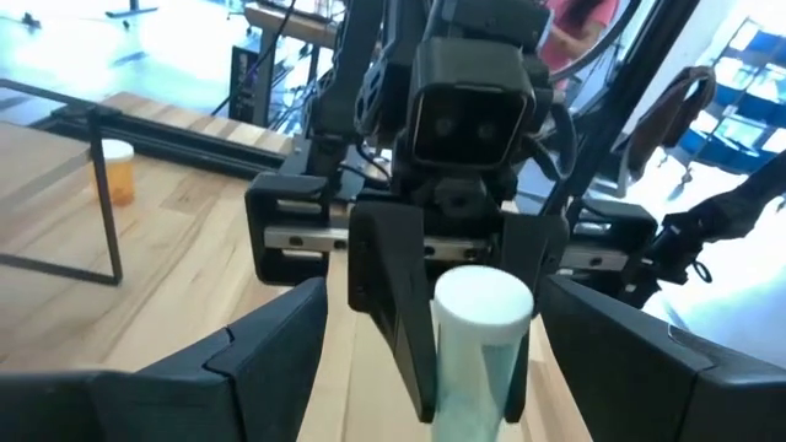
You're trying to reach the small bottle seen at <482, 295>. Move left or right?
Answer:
right
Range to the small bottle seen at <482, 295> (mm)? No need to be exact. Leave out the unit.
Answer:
107
